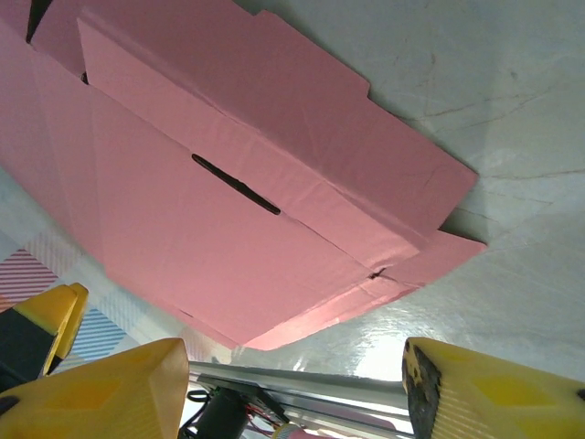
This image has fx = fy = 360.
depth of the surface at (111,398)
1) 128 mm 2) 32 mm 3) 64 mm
3
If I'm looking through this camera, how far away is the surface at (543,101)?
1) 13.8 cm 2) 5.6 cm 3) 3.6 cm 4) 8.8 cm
4
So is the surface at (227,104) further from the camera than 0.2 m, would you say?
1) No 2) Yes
1
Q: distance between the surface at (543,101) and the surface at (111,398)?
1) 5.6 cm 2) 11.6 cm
2
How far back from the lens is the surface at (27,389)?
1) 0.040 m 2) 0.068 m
2
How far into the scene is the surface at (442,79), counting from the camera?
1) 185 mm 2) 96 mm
2
